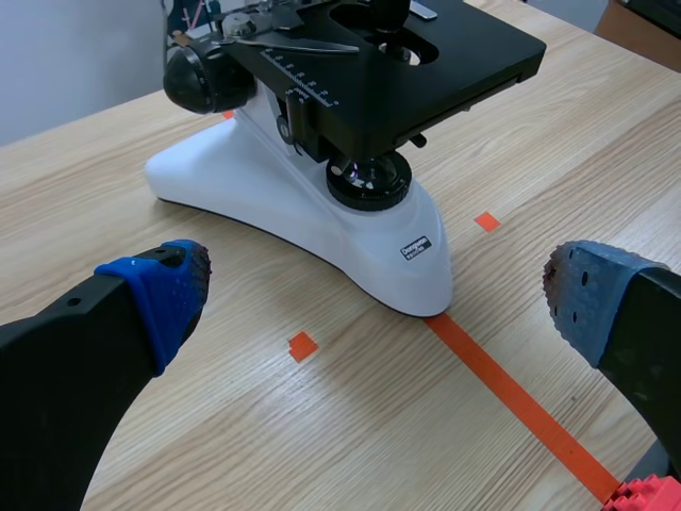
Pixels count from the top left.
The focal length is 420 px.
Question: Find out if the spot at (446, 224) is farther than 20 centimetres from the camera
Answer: Yes.

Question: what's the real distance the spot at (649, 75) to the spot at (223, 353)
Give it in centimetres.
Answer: 65.1

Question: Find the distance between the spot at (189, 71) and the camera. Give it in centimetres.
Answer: 29.2

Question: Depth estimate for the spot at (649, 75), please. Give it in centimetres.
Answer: 56.4

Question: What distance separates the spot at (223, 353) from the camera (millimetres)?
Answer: 318

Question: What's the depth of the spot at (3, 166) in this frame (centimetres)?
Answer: 43.3

